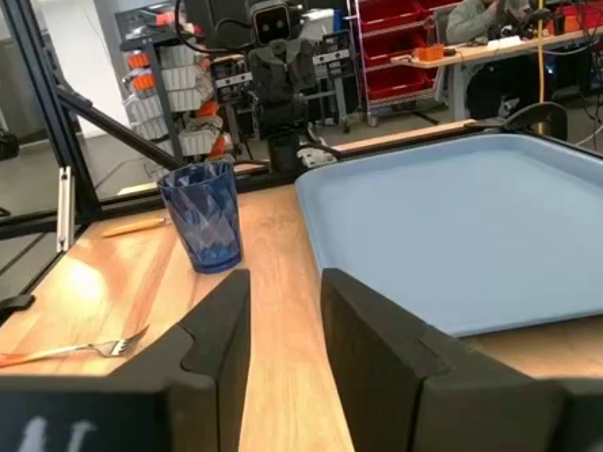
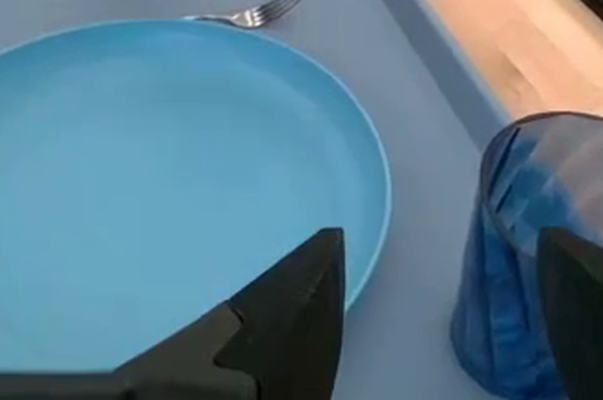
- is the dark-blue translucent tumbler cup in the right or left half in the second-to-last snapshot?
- left
